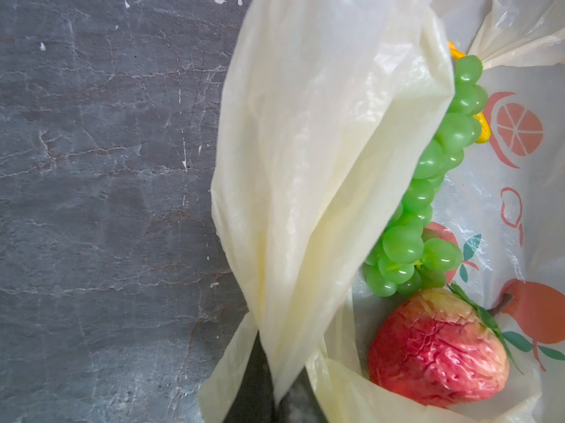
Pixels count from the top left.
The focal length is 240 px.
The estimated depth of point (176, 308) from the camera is 13 cm.
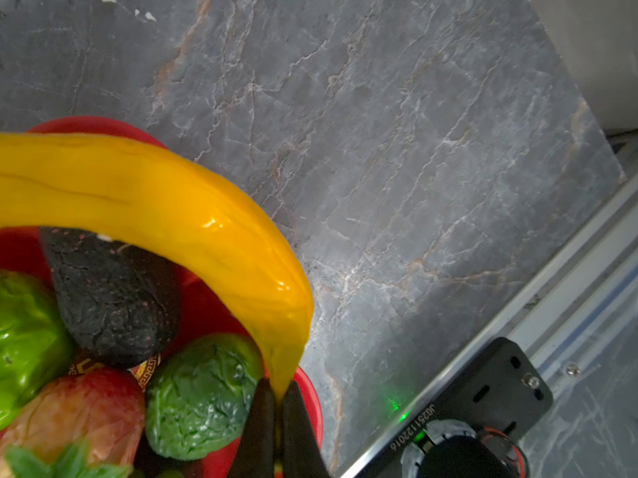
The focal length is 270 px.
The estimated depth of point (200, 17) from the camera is 16 cm.
